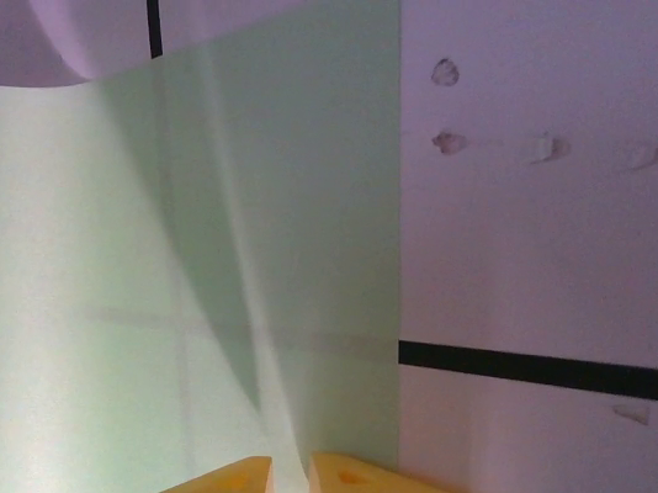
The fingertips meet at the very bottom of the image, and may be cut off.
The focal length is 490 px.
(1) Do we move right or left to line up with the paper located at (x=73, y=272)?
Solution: left
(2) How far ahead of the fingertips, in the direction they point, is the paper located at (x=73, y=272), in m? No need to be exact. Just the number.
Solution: 0.06
